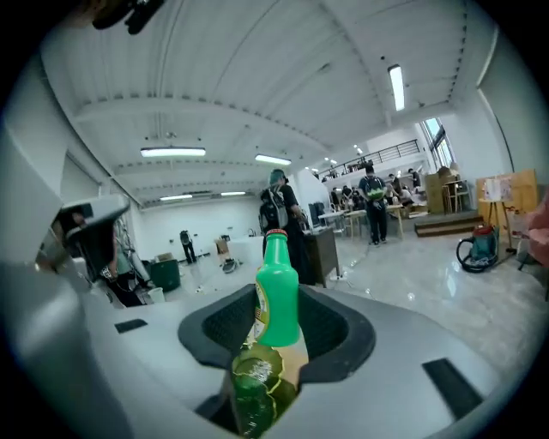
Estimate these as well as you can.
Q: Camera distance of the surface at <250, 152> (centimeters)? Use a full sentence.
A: The z-distance from the camera to the surface at <250, 152> is 321.3 cm.
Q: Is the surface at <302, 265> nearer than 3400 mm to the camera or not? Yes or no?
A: Yes
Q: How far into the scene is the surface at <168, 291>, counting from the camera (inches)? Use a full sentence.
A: The z-distance from the camera to the surface at <168, 291> is 82.7 in.
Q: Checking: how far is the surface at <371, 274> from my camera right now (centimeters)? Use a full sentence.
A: Along the camera's viewing axis, the surface at <371, 274> is 152.7 cm out.
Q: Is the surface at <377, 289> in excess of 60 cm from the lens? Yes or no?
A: Yes
